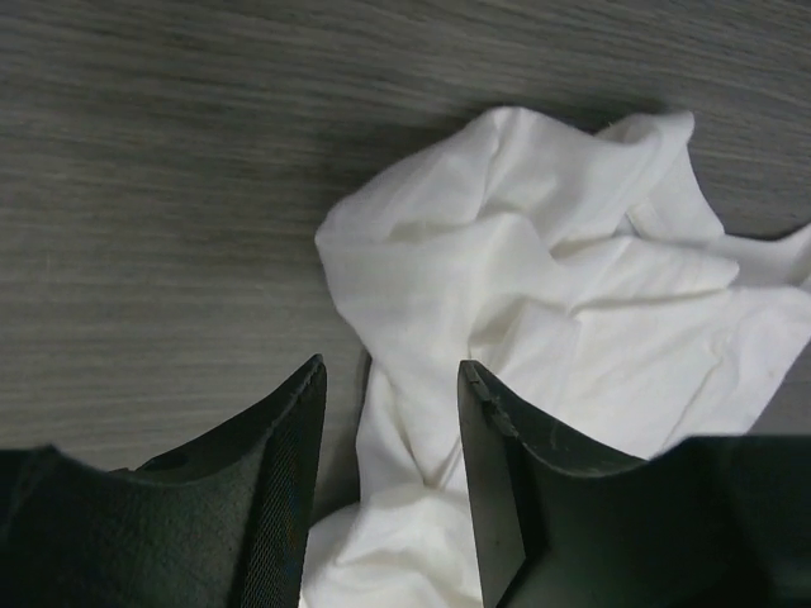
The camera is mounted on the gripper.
Given the gripper's current pointing direction, how far ahead of the fingertips is the white cloth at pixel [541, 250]?
[A] 48 mm [B] 77 mm
[A]
am i left of the white cloth
[A] Yes [B] No
[A]
